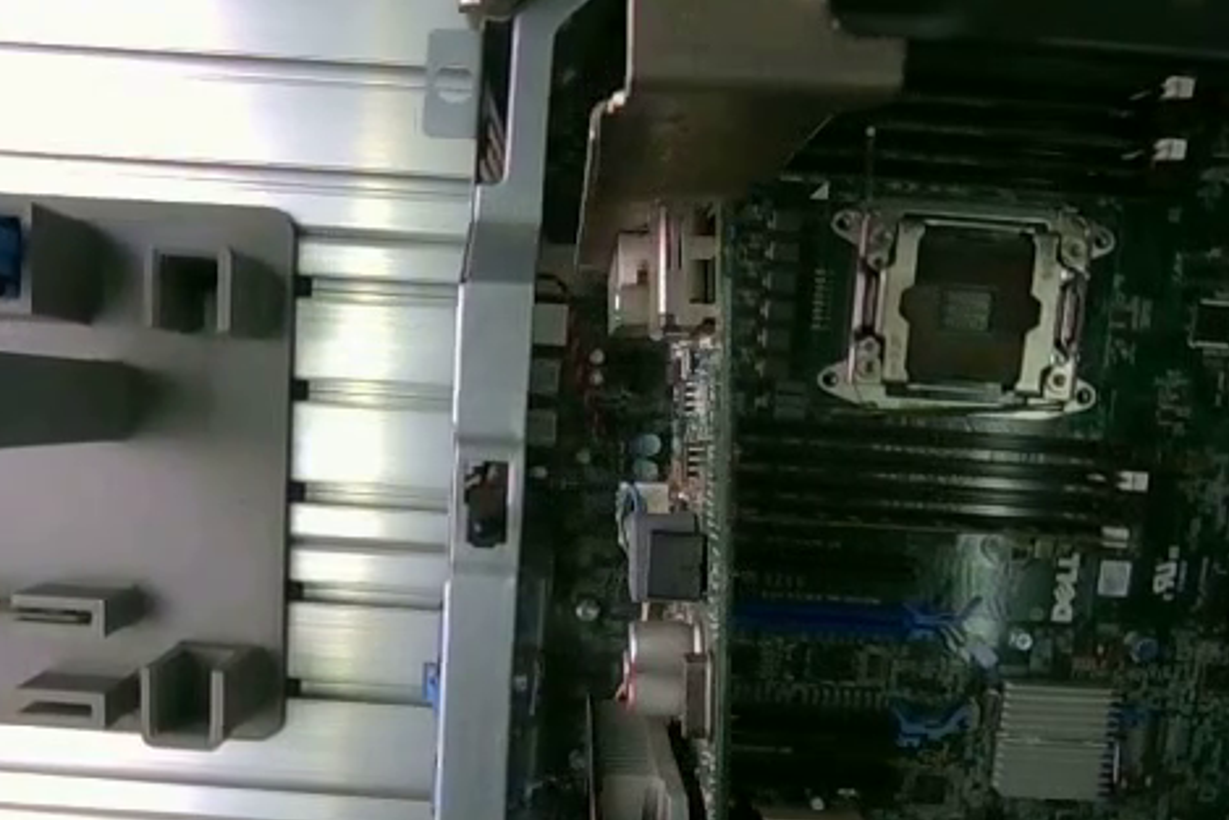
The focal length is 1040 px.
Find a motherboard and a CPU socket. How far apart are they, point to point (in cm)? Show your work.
Motherboard: pixel (1036, 430), depth: about 37.8 cm
CPU socket: pixel (965, 292), depth: about 37.1 cm
Gap across the image: about 5.7 cm
Depth gap = 37.8 - 37.1 = 0.7 cm
Straight-line distance = sqrt(gap across the image^2 + depth gap^2) = sqrt(5.7^2 + 0.7^2) = 5.7 cm
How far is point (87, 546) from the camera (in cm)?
40.4
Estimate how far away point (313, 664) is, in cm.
41.4
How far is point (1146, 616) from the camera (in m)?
0.388
